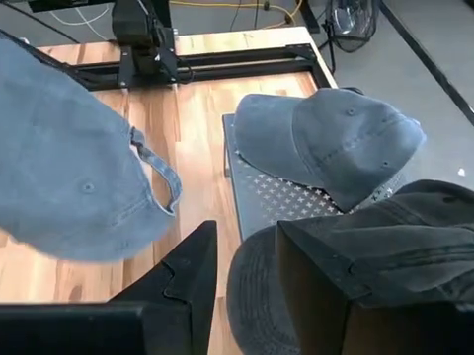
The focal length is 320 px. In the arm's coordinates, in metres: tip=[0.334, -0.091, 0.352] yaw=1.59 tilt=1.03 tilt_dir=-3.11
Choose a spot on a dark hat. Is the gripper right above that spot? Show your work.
Dark hat: pixel (433, 237)
Where the gripper would land: below the picture
Error right in the picture ≈ 0.132 m
Error up in the picture ≈ 0.048 m
Picture right, in the arm's axes = (cos(yaw), sin(yaw)) = (cos(1.59), sin(1.59)) = (-0.019, 1.000)
Picture up, in the arm's axes = (-sin(yaw), cos(yaw)) = (-1.000, -0.019)
Move = error right × picture right + error up × picture up = 0.132 × (-0.019, 1.000) + 0.048 × (-1.000, -0.019) = (-0.051, 0.131) m
Goal = tip + move = (0.334, -0.091) + (-0.051, 0.131) = (0.283, 0.040) m
Distance to move = √((-0.051)² + 0.131²) = 0.141 m
Lined up (within 0.02 m)? 0.141 ≥ 0.02, so no
